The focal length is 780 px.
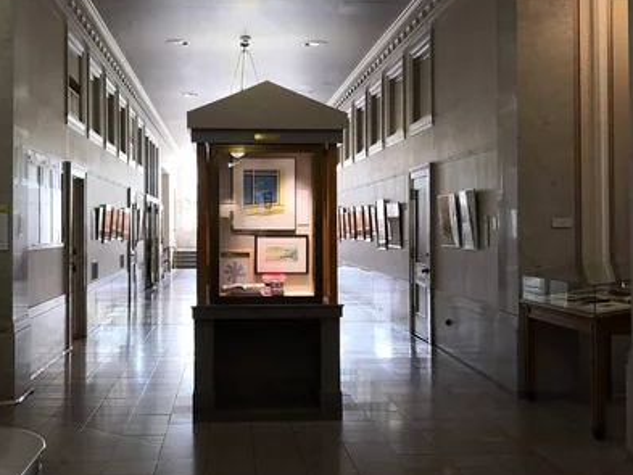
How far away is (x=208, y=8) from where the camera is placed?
970 centimetres

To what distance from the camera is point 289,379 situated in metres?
6.45

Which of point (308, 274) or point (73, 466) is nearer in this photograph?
point (73, 466)

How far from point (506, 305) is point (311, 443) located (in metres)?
2.73

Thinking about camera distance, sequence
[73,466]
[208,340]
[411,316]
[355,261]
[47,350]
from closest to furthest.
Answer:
1. [73,466]
2. [208,340]
3. [47,350]
4. [411,316]
5. [355,261]

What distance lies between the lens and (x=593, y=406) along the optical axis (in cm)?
575

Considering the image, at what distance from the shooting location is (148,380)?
764cm

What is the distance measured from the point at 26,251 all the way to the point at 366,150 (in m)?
8.12

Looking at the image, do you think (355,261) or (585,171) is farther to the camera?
(355,261)

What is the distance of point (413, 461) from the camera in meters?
5.11

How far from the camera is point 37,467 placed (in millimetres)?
4713

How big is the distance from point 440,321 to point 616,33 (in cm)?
390

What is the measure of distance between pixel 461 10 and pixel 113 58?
608 centimetres

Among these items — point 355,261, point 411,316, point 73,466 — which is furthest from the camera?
point 355,261

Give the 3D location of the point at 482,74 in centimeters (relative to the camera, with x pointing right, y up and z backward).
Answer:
(167, 164, -797)

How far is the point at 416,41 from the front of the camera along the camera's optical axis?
1053 cm

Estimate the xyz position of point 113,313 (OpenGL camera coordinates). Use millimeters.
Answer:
(-3364, -1255, -12867)

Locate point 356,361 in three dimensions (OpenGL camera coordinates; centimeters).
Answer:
(45, -139, -885)

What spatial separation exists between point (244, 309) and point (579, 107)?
11.7 ft

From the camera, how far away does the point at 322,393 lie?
6216mm

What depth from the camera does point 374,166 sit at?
13.5m

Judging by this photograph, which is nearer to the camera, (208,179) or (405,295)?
(208,179)

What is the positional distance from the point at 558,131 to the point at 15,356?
5194 millimetres
